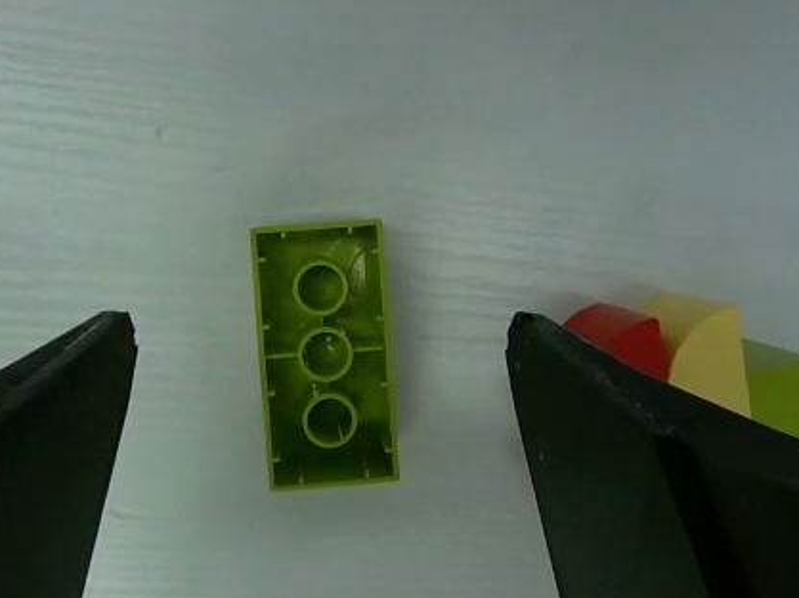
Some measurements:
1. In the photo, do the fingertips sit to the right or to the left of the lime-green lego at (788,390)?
left
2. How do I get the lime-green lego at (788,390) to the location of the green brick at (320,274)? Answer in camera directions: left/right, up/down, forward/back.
left by 112 millimetres, then up by 28 millimetres, then forward by 7 millimetres
